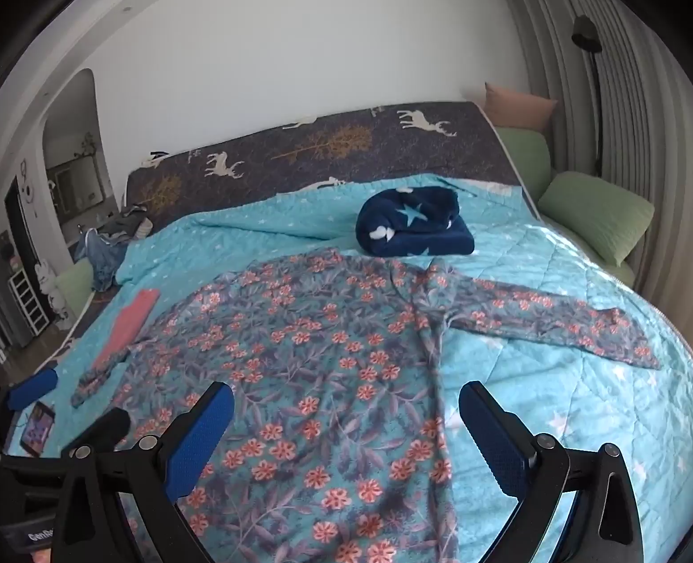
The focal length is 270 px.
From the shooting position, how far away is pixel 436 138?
1093mm

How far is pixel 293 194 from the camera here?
1046 mm

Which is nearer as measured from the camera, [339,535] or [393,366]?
[339,535]

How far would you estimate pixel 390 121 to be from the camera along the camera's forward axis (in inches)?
46.25

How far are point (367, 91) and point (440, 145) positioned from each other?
0.497 meters

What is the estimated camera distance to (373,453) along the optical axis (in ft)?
0.586

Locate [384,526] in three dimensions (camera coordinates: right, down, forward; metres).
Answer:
(0.025, 0.155, 0.123)

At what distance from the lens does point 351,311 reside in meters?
0.370

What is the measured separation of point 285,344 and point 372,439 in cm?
17.3

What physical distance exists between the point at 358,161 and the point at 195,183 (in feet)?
2.747

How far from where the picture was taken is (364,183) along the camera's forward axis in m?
1.048

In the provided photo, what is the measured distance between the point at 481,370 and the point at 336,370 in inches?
5.84

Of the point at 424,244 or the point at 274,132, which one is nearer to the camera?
the point at 424,244

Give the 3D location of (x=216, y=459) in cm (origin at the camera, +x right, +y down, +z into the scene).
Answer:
(-11.4, 15.1, 18.2)

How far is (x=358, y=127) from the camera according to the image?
3.899 feet

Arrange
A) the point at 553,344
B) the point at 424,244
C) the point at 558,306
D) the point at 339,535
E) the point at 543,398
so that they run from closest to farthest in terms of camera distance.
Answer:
1. the point at 339,535
2. the point at 543,398
3. the point at 553,344
4. the point at 558,306
5. the point at 424,244

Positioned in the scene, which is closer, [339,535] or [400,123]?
[339,535]

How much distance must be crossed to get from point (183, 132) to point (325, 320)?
1.553 m

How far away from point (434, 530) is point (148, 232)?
1575mm

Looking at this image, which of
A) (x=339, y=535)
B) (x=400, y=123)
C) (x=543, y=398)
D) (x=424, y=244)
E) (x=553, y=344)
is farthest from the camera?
(x=400, y=123)

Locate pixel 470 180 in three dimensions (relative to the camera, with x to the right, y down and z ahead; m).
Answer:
(0.499, -0.420, 0.990)

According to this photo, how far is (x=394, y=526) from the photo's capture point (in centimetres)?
12.2

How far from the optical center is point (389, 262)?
18.35 inches
